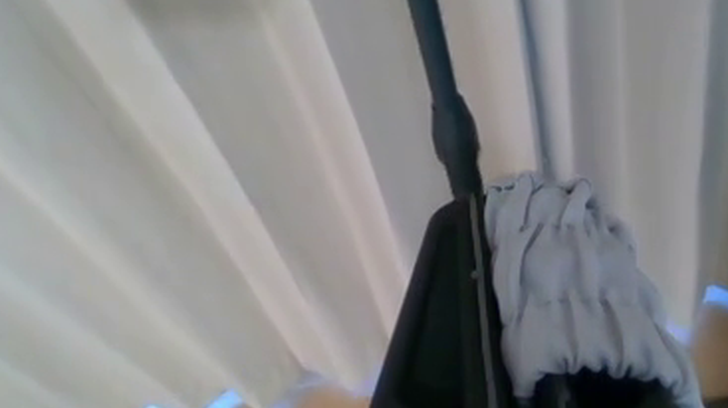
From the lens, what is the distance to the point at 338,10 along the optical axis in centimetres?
62.5

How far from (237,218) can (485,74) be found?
39.1 cm

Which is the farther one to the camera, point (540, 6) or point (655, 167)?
point (655, 167)

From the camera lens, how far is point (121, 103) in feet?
2.435

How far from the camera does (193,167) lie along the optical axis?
807 mm

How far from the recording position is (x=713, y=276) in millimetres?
1008

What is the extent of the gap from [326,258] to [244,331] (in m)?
0.238

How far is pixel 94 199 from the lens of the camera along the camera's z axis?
817mm

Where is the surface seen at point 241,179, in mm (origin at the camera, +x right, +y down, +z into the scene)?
(-144, -29, 793)

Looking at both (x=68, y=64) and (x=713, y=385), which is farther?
(x=713, y=385)

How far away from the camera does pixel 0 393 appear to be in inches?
48.47

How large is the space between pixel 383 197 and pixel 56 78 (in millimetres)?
365

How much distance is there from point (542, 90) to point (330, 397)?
0.815m

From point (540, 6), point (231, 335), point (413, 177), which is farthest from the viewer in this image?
point (231, 335)

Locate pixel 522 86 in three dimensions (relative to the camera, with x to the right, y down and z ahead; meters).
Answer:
(0.162, -0.121, 0.647)

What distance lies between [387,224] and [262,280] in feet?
0.853

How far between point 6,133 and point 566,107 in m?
0.590

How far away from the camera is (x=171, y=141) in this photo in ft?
2.558

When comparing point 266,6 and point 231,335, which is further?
point 231,335

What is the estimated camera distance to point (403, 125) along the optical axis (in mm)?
731

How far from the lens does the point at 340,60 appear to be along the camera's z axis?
0.657m

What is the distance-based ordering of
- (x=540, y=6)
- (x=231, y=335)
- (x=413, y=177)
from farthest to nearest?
(x=231, y=335)
(x=413, y=177)
(x=540, y=6)

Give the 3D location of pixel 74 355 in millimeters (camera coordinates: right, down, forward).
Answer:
(-479, 255, 1116)
